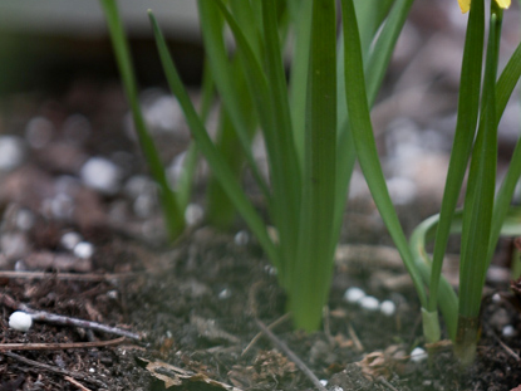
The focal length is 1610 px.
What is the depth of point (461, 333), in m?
0.538
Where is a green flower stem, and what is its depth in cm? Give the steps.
Pixel: (480, 205)
Edges: (462, 363), (495, 5)
Size in pixels = √((495 − 462)² + (363 − 5)²) = 360 px
Physical size ≈ 11.5 cm
Distance = focal length × physical size / size in pixels = 1610 × 11.5 / 360 = 51.4 cm
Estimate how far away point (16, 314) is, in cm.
53.4
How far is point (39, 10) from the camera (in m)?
0.724
